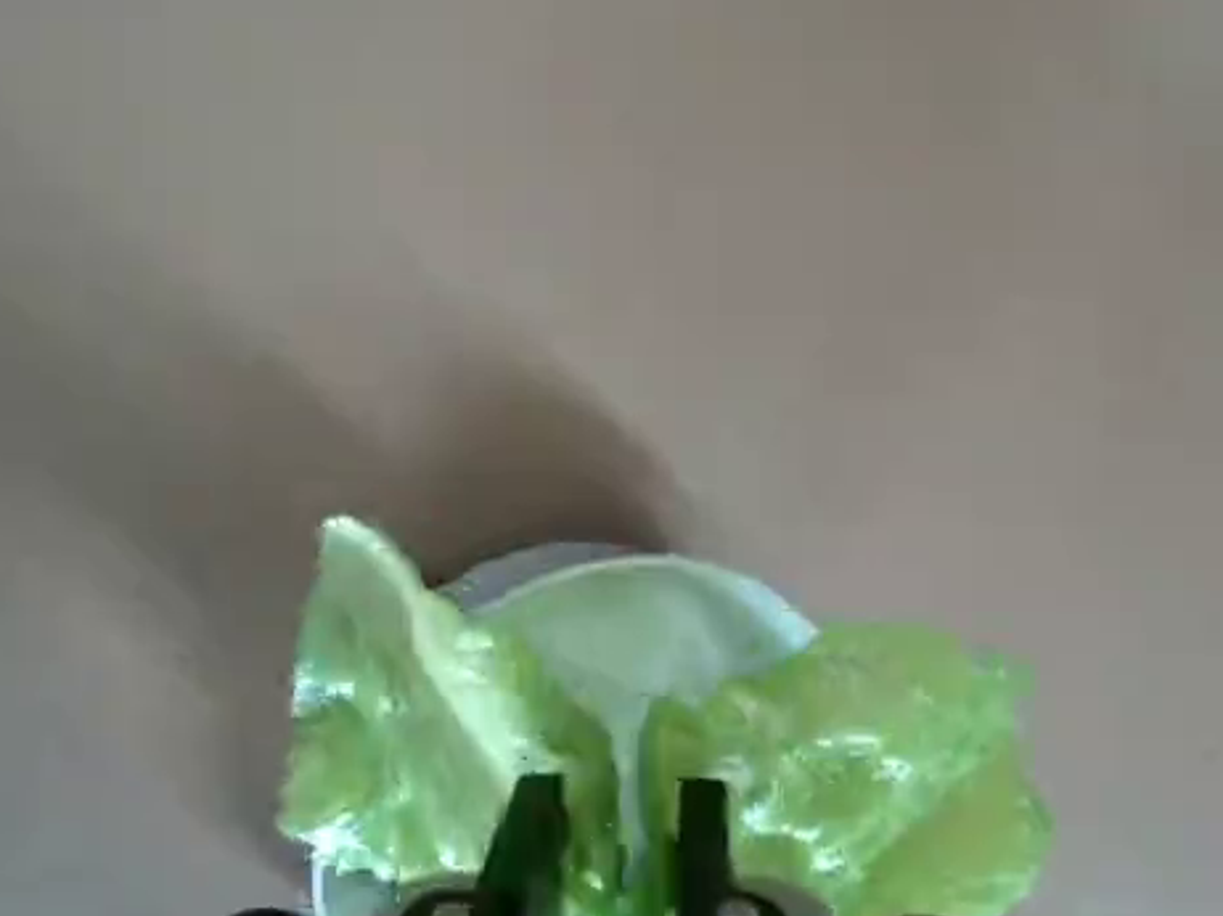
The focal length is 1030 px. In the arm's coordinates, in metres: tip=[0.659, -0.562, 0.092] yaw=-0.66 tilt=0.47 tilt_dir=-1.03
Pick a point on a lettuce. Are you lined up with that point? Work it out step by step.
Lettuce: at (874, 761)
Going straight down, the gripper lands at: (625, 832)
Offset right in the picture ~ 0.035 m
Offset up in the picture ~ 0.010 m
Picture right, in the arm's axes = (cos(yaw), sin(yaw)) = (cos(-0.66), sin(-0.66)) = (0.790, -0.613)
Picture up, in the arm's axes = (-sin(yaw), cos(yaw)) = (0.613, 0.790)
Move = offset right * picture right + offset up * picture up = 0.035 * (0.790, -0.613) + 0.010 * (0.613, 0.790) = (0.034, -0.014) m
Goal = tip + move = (0.659, -0.562) + (0.034, -0.014) = (0.693, -0.576) m
Length of the move = sqrt(0.034**2 + (-0.014)**2) = 0.037 m
Lined up (within 0.02 m)? 0.037 >= 0.02, so no
